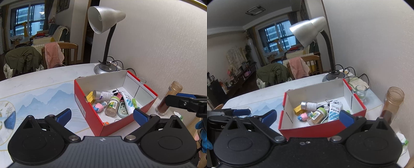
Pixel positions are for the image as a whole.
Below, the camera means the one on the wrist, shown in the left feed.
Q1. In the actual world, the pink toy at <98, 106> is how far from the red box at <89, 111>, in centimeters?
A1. 8.8 centimeters

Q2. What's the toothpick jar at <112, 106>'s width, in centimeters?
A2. 4.2 centimeters

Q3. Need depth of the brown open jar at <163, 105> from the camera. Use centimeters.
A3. 40.0 centimeters

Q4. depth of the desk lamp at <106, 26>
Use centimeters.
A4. 34.5 centimeters

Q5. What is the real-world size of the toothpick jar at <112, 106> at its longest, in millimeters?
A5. 90 millimeters

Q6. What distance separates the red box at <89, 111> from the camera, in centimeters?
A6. 28.7 centimeters

